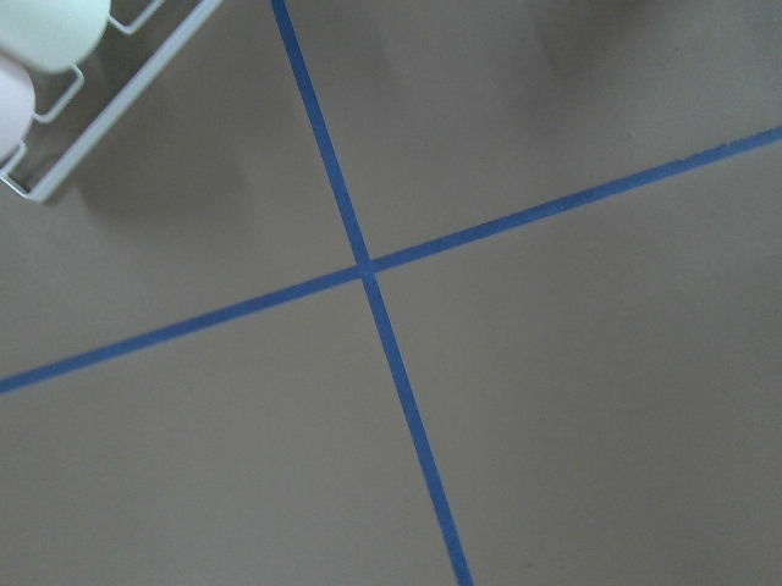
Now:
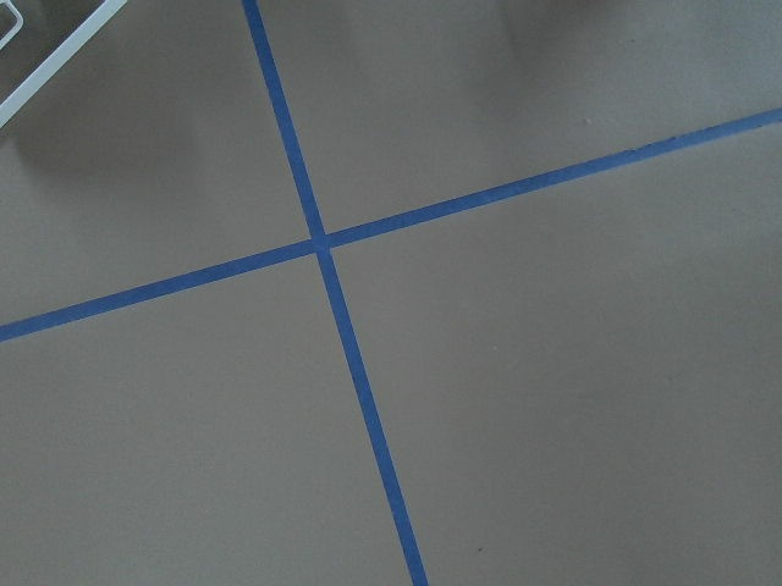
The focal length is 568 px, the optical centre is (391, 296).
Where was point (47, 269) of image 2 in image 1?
[111, 303]
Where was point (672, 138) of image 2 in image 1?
[722, 146]
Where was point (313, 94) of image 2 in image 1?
[354, 124]
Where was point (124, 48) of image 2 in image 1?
[175, 92]
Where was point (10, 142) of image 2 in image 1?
[74, 188]
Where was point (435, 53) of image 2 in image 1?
[472, 76]
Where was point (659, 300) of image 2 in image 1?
[715, 314]
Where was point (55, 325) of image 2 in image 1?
[120, 356]
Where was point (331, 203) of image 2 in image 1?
[375, 229]
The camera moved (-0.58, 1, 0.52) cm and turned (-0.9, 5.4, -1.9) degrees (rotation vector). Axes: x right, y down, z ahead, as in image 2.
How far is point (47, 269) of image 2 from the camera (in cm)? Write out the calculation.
Match in image 1: (111, 303)
Lens distortion: small
Without the rotation = (111, 303) rotated by (0.9, -5.4, 1.9) degrees = (41, 284)
Disparity in y = 284 - 269 = 15 px
Pixels from centre = 284 - 296 = -12 px
Depth = (focal length * move down - pixels from centre * move ahead) / disparity = (568 * 1 - (-12) * 0.52) / 15 = (568 - (-6.24)) / 15 = 574.24 / 15 = 38.3 cm
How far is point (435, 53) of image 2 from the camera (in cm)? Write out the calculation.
Match in image 1: (472, 76)
Lens distortion: small
Without the rotation = (472, 76) rotated by (0.9, -5.4, 1.9) degrees = (426, 70)
Disparity in y = 70 - 53 = 17 px
Pixels from centre = 70 - 296 = -226 px
Depth = (focal length * move down - pixels from centre * move ahead) / disparity = (568 * 1 - (-226) * 0.52) / 17 = (568 - (-117.52)) / 17 = 685.52 / 17 = 40.3 cm
